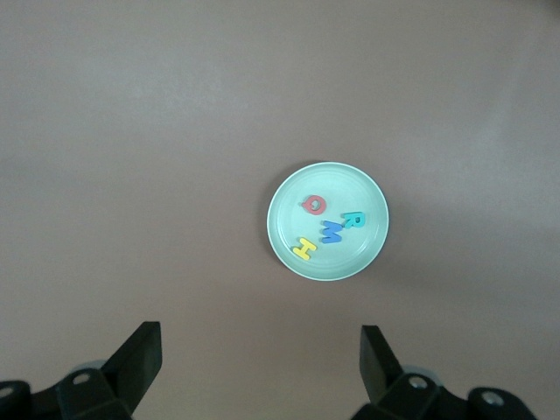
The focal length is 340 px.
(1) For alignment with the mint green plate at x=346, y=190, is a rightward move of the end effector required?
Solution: Yes.
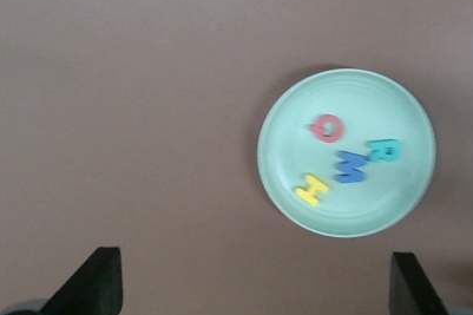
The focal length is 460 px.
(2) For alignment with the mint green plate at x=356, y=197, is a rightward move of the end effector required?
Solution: Yes.
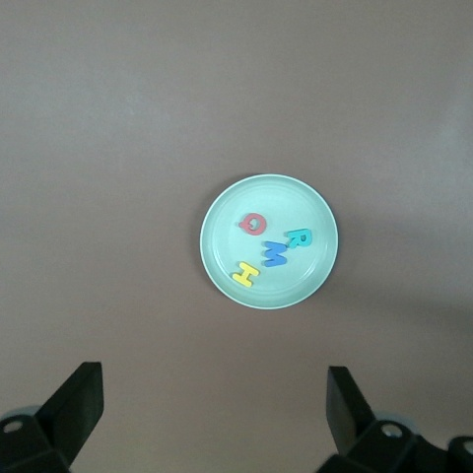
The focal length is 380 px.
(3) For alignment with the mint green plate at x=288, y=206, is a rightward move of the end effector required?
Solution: Yes.
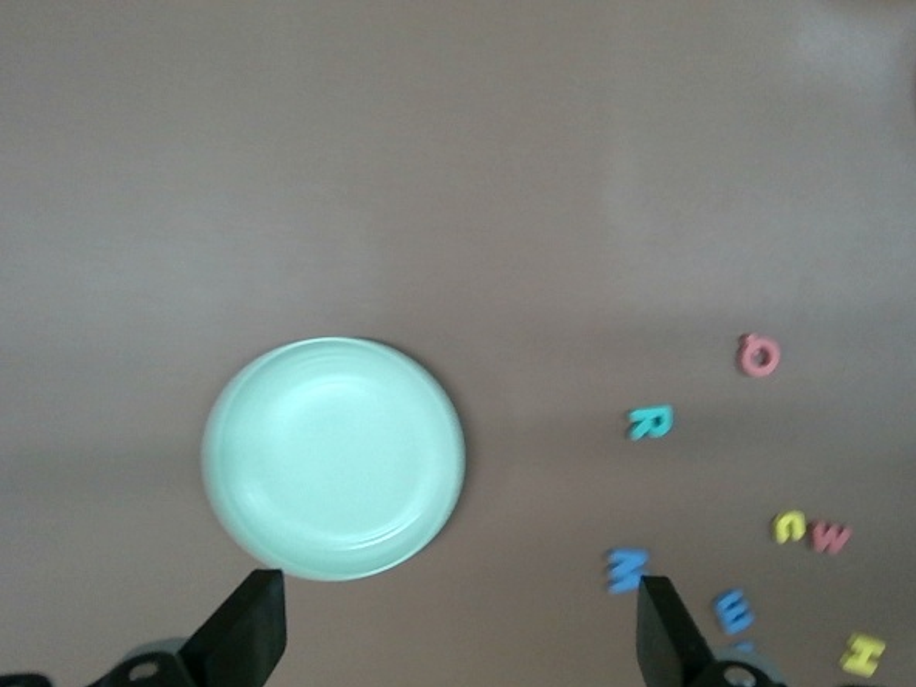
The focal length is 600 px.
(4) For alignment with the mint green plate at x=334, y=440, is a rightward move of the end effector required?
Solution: No.
